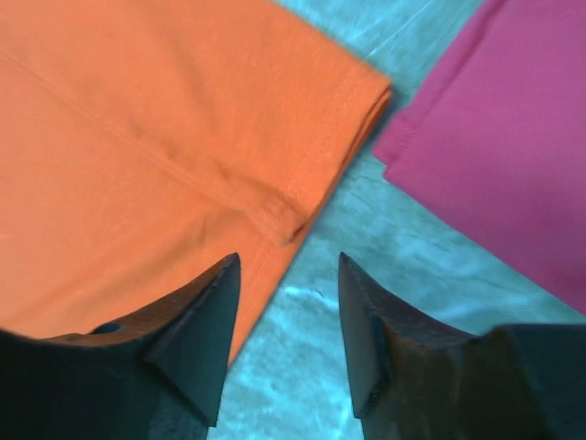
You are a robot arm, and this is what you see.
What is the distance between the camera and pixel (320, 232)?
0.195 metres
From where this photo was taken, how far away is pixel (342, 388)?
0.216 metres
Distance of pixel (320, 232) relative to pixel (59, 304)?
0.186 metres
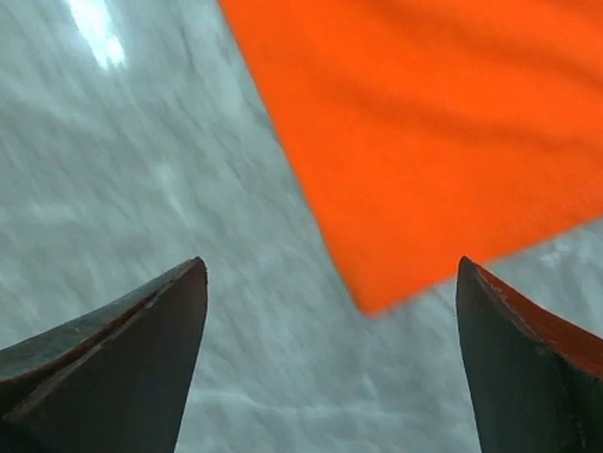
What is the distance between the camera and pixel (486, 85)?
0.235 metres
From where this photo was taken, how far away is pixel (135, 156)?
0.244 metres
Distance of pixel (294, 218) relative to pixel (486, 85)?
0.104 metres
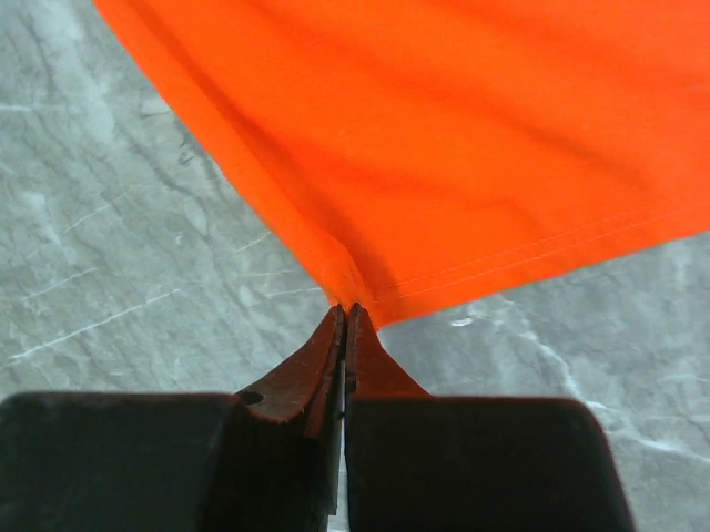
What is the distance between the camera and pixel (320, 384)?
0.083 metres
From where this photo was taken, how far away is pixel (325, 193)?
0.171 metres
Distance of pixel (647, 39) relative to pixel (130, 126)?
0.189 metres
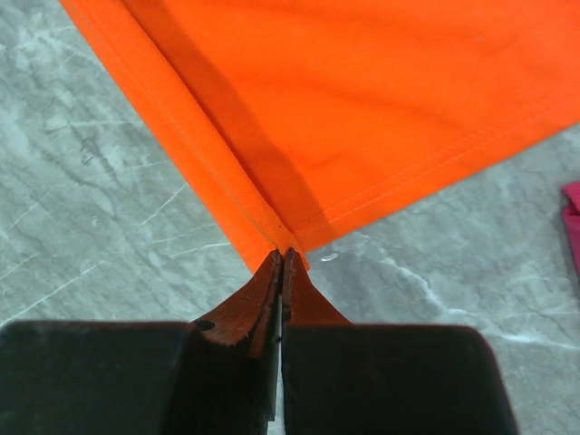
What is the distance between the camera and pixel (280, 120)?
0.166 metres
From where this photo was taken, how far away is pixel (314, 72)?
0.156 metres
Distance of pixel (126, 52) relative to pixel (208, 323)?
0.131 metres
